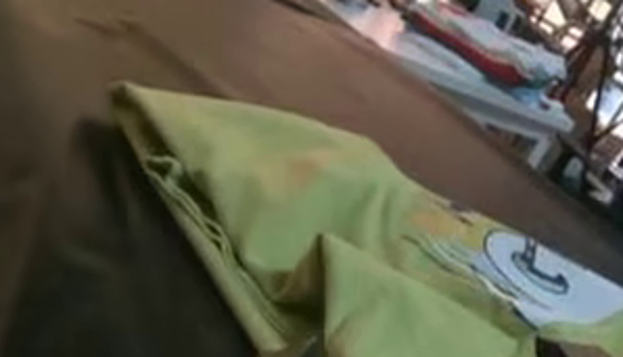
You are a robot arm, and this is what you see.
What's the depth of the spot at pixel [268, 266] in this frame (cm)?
28.3 cm.

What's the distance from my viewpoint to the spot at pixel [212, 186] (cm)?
30.7 cm.

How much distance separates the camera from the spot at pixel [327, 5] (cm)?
115.0 cm.

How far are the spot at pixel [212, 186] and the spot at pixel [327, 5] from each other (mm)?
895 mm.

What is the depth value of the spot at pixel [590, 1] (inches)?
193.8 in.

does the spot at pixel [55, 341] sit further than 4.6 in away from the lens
Yes.

